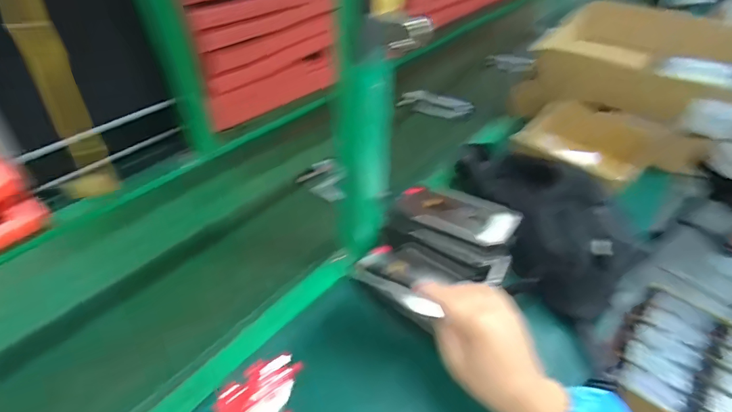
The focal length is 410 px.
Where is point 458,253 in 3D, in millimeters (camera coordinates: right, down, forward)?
(118, 60, 530)

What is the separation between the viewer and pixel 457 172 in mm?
714

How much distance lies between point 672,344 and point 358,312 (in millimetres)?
923

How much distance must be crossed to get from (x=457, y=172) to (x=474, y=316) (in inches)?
14.32

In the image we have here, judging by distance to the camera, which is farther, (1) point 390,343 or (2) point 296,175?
(2) point 296,175

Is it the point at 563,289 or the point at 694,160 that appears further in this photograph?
the point at 694,160

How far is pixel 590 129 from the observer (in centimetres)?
153.0

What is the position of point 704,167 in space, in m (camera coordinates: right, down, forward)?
(0.980, -0.113, 1.197)

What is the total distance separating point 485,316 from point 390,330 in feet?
0.511

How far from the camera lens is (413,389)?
489mm

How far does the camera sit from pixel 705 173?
1.219m

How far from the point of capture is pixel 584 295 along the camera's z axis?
1.685 ft

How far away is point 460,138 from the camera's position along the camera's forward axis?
2.866 feet

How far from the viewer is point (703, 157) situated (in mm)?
1149

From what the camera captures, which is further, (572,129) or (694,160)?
(572,129)

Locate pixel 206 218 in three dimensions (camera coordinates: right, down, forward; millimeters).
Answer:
(-278, 22, 720)

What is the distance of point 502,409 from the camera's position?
38.5cm

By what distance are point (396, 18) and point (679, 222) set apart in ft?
5.214

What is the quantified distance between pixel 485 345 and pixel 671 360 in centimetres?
88.0

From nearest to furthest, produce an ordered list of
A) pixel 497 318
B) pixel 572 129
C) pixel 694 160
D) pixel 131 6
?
pixel 497 318 → pixel 131 6 → pixel 694 160 → pixel 572 129

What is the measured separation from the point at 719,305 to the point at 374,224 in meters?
1.433

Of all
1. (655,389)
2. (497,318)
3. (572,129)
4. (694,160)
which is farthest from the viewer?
(572,129)

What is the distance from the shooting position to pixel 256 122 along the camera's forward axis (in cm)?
77.5
